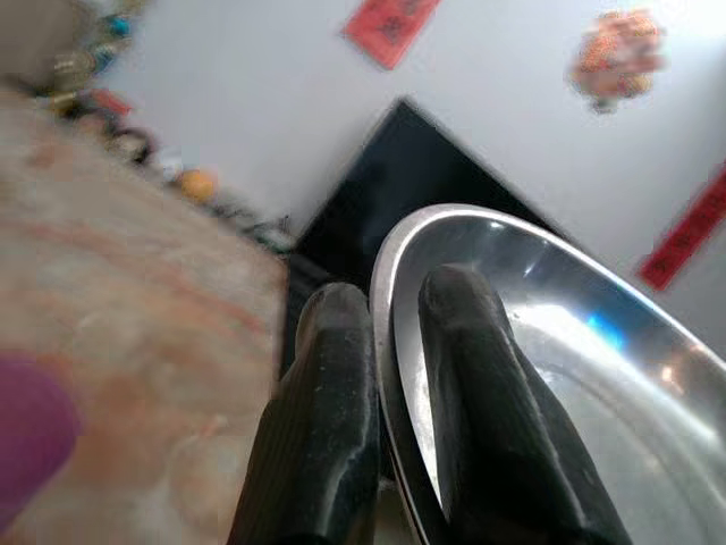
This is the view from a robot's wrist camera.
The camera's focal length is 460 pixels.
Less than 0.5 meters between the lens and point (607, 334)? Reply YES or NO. YES
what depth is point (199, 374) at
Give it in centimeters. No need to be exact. 41 centimeters
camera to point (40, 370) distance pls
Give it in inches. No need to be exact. 12 inches
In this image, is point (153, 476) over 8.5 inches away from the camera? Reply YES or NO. YES
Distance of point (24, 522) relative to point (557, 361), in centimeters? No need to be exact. 25 centimeters
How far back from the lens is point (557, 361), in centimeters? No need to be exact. 20 centimeters
